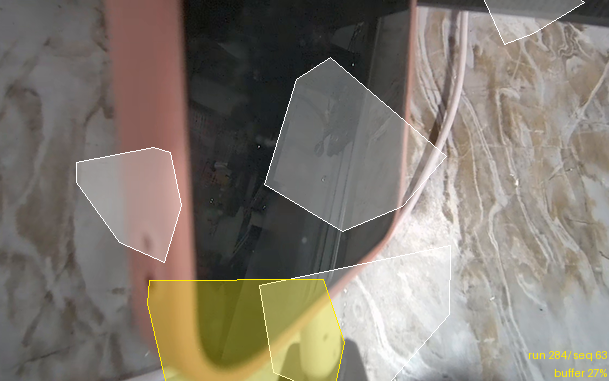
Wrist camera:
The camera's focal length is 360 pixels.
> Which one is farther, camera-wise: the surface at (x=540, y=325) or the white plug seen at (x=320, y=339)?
surface at (x=540, y=325)
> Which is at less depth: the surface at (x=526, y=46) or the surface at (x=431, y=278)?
surface at (x=431, y=278)
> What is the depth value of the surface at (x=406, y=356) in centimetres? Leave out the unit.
17.6
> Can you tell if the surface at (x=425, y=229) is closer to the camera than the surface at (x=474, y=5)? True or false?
False
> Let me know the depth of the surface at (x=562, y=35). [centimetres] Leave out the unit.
21.8
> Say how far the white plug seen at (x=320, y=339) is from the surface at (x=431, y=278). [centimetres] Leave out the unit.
11.9
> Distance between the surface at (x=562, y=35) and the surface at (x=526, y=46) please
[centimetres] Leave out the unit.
3.2
